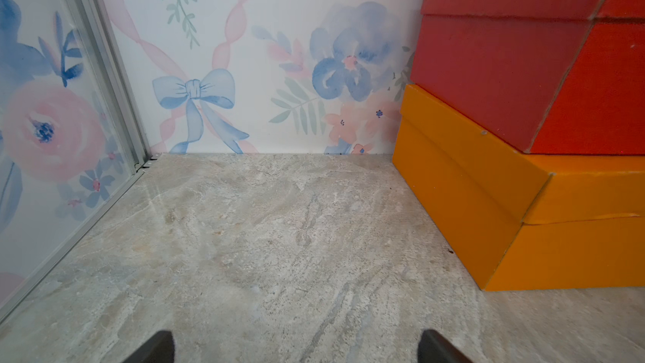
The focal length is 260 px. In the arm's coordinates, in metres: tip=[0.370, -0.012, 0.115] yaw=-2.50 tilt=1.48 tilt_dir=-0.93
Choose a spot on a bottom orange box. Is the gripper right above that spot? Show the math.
Bottom orange box: pixel (541, 221)
Where the gripper would land: below the picture
Error right in the picture ≈ 0.178 m
Error up in the picture ≈ 0.097 m
Picture right, in the arm's axes = (cos(yaw), sin(yaw)) = (cos(-2.50), sin(-2.50)) = (-0.801, -0.598)
Picture up, in the arm's axes = (-sin(yaw), cos(yaw)) = (0.598, -0.801)
Move = error right · picture right + error up · picture up = 0.178 · (-0.801, -0.598) + 0.097 · (0.598, -0.801) = (-0.085, -0.184) m
Goal = tip + move = (0.370, -0.012) + (-0.085, -0.184) = (0.285, -0.196) m
Length of the move = √((-0.085)² + (-0.184)²) = 0.203 m
Lined up (within 0.02 m)? 0.203 ≥ 0.02, so no
